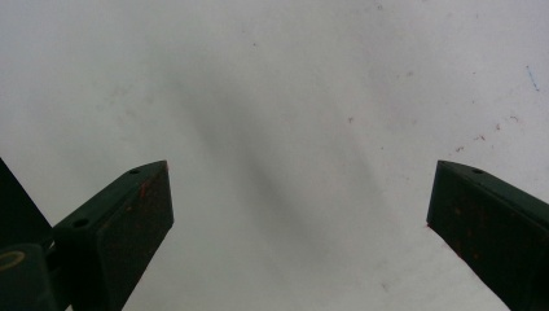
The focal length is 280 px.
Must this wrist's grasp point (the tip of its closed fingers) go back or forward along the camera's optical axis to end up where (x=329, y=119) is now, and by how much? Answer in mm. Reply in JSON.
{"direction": "forward", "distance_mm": 45}

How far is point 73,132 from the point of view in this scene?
0.537ft

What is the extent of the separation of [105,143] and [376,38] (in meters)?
0.164

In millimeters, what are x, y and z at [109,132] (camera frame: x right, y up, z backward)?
(-96, 13, -163)

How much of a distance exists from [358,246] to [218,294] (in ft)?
0.301

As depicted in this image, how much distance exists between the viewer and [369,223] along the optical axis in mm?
166

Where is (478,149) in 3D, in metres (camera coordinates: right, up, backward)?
(0.115, 0.003, -0.157)

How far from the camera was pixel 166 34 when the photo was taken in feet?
0.502

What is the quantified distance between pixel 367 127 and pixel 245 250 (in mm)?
102

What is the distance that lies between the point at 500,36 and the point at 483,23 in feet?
0.038

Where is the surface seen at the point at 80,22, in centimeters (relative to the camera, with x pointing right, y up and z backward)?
(-10.5, 7.2, -15.2)

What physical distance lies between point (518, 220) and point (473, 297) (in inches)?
5.50

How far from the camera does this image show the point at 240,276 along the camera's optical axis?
0.173 meters

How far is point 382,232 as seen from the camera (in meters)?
0.166

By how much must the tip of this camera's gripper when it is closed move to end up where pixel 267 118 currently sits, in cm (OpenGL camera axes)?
(-1.3, 2.7, -4.6)

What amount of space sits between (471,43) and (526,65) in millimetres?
32

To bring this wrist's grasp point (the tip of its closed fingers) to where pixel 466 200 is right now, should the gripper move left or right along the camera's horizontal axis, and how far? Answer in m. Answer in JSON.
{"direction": "right", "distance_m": 0.047}

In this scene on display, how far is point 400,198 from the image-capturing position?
6.42 inches

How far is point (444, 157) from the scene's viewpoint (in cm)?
15.9

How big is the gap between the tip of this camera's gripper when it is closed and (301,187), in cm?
5.3

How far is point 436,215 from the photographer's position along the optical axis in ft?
0.312

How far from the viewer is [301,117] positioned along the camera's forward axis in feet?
0.518
